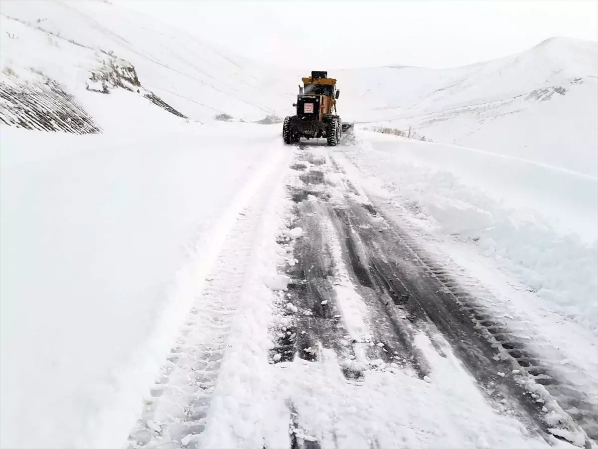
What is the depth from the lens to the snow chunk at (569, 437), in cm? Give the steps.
Edges: (549, 428), (586, 444)
True span across the line of sight ≈ 23.4 cm
Span in the image = sqrt((586 - 549)^2 + (444 - 428)^2) = 40 px
Focal length ≈ 370 px
Depth = focal length * true span / span in the image = 370 * 23.4 / 40 = 216.4 cm
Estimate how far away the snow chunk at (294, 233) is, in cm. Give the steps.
Edges: (284, 234), (302, 228)
True span across the line of sight ≈ 24.7 cm
Span in the image = sqrt((302 - 284)^2 + (234 - 228)^2) = 19 px
Depth = focal length * true span / span in the image = 370 * 24.7 / 19 = 481.0 cm
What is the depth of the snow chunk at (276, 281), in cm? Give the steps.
Edges: (264, 281), (290, 281)
True span across the line of sight ≈ 25.3 cm
Span in the image = 290 - 264 = 26 px
Depth = focal length * true span / span in the image = 370 * 25.3 / 26 = 360.0 cm
